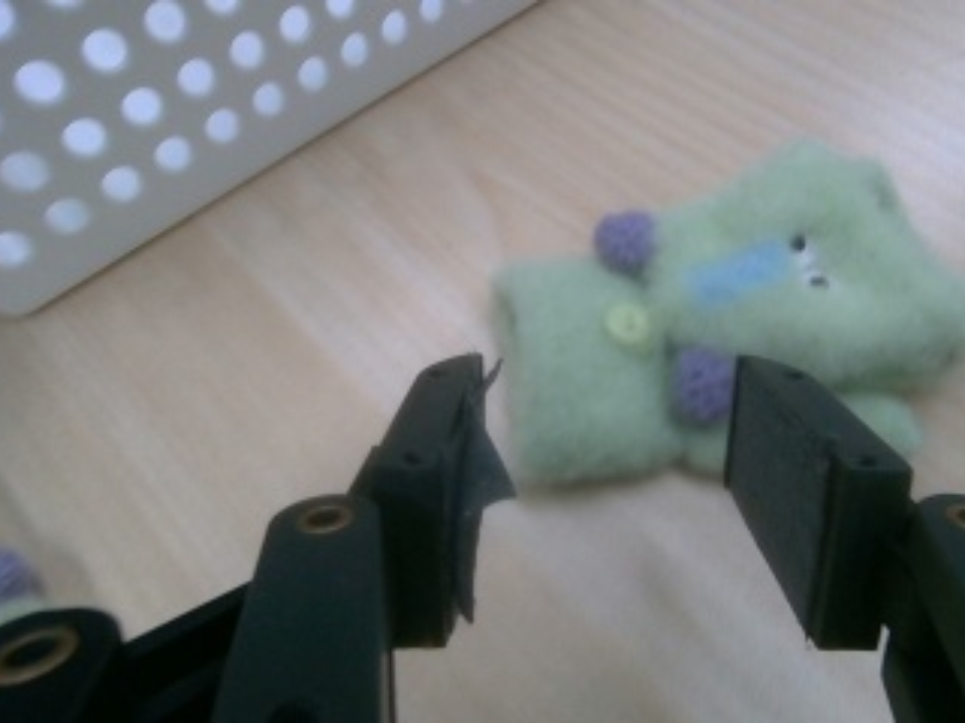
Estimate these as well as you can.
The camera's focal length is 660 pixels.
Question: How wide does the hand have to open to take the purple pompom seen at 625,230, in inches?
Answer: 0.6 in.

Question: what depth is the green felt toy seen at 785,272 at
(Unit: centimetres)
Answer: 15.0 cm.

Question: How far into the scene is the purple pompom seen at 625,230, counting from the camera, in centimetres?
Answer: 16.3 cm.

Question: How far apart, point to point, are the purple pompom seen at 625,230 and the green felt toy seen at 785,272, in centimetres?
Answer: 3.9 cm.

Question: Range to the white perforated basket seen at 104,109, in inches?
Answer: 6.0 in.

